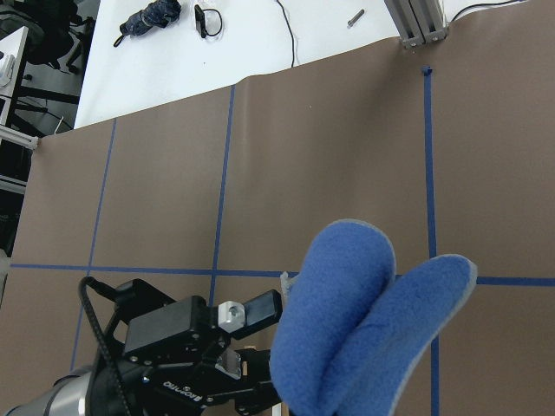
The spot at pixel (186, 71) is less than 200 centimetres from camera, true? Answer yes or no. Yes.
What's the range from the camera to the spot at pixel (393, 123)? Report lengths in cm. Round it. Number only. 64
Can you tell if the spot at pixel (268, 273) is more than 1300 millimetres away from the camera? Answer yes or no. No.
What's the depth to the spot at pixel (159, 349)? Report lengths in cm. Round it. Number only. 29
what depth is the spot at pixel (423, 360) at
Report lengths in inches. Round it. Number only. 21
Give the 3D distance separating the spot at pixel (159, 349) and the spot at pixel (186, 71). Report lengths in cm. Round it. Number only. 99
